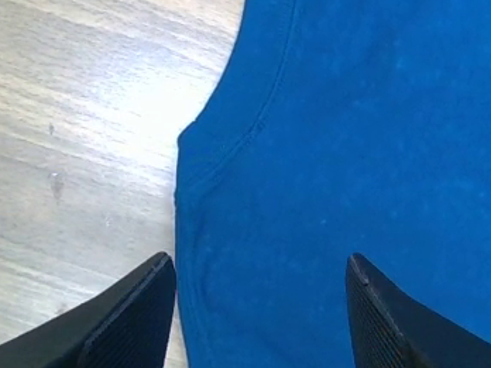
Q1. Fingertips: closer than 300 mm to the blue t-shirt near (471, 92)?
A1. yes

